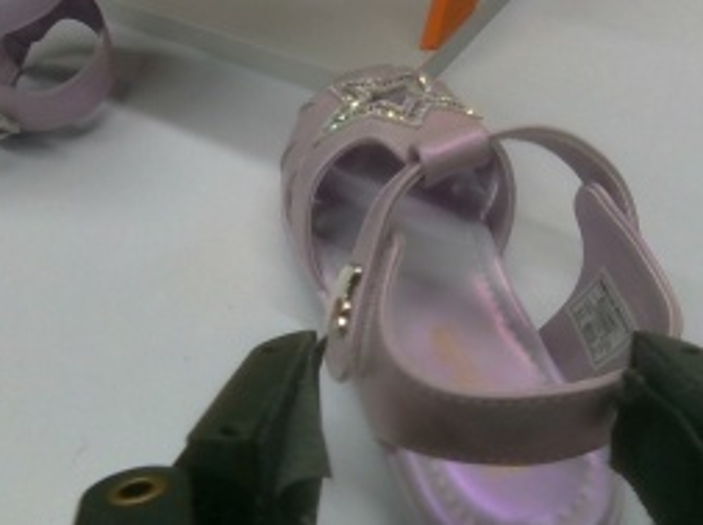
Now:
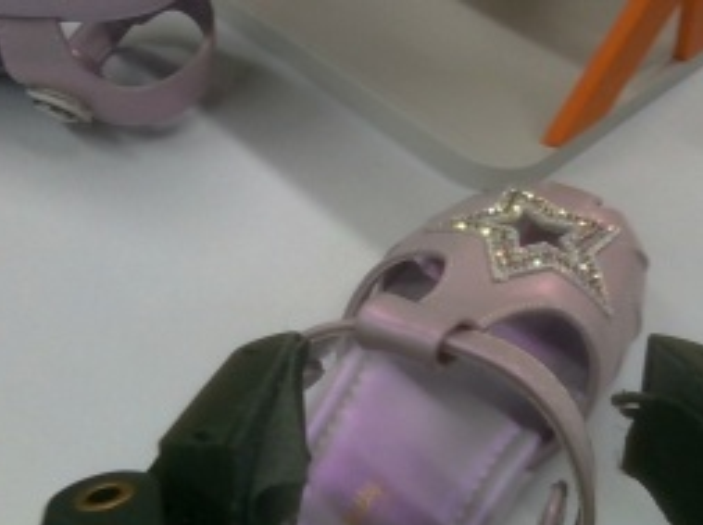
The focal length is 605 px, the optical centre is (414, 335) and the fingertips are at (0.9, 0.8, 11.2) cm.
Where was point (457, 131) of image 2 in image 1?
[343, 58]
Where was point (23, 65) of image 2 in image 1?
out of view
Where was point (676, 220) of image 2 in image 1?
[556, 86]
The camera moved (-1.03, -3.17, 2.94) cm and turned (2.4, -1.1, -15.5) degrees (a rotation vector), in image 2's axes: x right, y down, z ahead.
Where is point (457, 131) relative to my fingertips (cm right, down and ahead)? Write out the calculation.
Match in image 1: (343, 58)
Lens distortion: small
Corrected for the turn = (343, 58) rotated by (-2.4, 1.1, 15.5) degrees = (428, 81)
Disparity in y = 81 - 131 = -50 px
Pixels from centre = 81 - 335 = -254 px
Depth = (focal length * move down - pixels from centre * move ahead) / disparity = (605 * (-3.17) - (-254) * 2.94) / (-50) = (-1917.85 - (-746.76)) / (-50) = -1171.09 / (-50) = 23.4 cm
Right of the camera = (x - centre x) * depth / focal length = (457 - 414) * 23.4 / 605 = 1.7 cm
Down from the camera = (y - centre y) * depth / focal length = (131 - 335) * 23.4 / 605 = -7.9 cm
Offset = (right, down, depth) - fingertips = (1.7, -7.9, 23.4) - (0.9, 0.8, 11.2) = (0.8, -8.7, 12.2) cm
Between the fingers? no
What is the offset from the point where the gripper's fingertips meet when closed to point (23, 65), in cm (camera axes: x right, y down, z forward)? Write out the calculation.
Match in image 1: out of view, so can't triangulate
Depth ≈ 19.1 cm
Right of the camera ≈ -12.5 cm
Down from the camera ≈ -8.6 cm
Offset = (right, down, depth) - fingertips = (-12.5, -8.6, 19.1) - (0.9, 0.8, 11.2) = (-13.4, -9.4, 7.9) cm
Between the fingers? no
